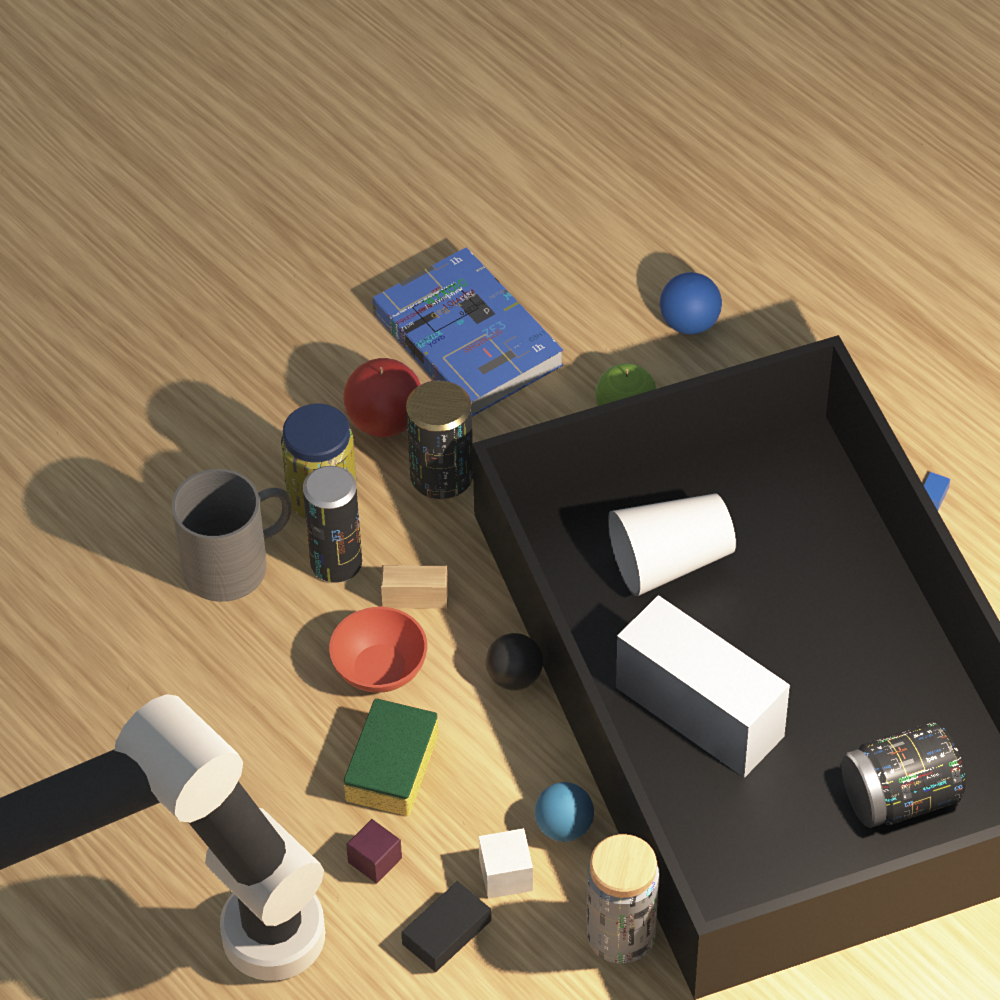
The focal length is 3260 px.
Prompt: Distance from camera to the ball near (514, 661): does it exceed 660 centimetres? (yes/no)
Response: No

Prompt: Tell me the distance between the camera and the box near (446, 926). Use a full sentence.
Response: In this image, the depth of the box near (446, 926) is roughly 304 centimetres.

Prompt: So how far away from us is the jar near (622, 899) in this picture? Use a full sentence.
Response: Relative to the camera, the jar near (622, 899) sits at a depth of 295 centimetres.

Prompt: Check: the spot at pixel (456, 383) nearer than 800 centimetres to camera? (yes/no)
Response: Yes

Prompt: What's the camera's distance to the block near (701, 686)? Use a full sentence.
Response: The range from the camera to the block near (701, 686) is 312 centimetres.

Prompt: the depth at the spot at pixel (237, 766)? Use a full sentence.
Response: The spot at pixel (237, 766) has a depth from the camera of 272 centimetres.

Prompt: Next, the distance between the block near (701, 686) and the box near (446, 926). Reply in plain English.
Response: Straight-line distance, the block near (701, 686) to the box near (446, 926): 34 centimetres.

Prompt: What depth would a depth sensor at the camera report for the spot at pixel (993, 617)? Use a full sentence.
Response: Along the camera's viewing axis, the spot at pixel (993, 617) is 313 centimetres out.

